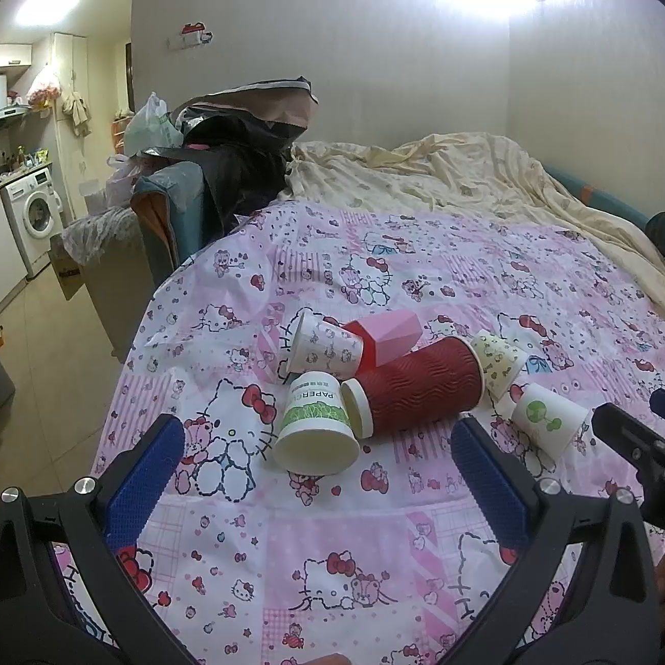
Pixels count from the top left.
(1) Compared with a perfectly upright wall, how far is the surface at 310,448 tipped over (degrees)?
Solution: 14°
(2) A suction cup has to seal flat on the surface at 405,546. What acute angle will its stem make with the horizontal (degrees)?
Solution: 90°
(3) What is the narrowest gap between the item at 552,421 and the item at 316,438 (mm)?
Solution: 180 millimeters
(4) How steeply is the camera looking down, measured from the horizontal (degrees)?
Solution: 41°
